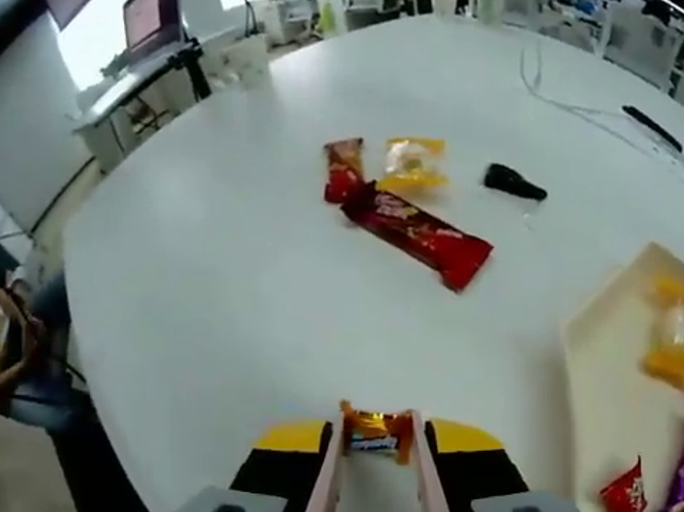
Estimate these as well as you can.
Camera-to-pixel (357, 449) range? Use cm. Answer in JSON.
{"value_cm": 12.1}
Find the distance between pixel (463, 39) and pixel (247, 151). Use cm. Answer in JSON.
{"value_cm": 52.9}
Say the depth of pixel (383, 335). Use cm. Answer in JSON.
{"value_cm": 15.9}
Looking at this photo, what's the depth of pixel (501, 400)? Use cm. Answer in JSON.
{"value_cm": 12.4}
